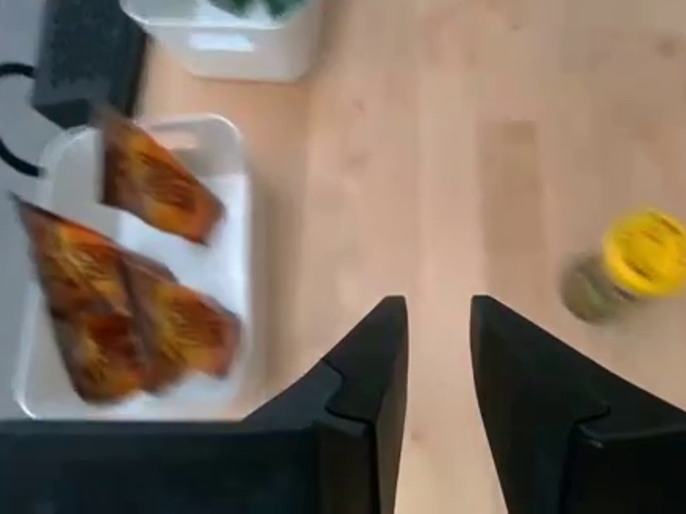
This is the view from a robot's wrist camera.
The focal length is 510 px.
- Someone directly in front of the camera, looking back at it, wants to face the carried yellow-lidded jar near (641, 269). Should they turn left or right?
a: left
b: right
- a
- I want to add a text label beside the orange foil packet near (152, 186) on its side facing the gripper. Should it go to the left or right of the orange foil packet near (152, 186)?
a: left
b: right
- b
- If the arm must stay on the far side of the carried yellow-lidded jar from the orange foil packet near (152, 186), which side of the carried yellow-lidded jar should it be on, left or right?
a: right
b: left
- a
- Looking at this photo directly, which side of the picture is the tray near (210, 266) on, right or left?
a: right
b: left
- b
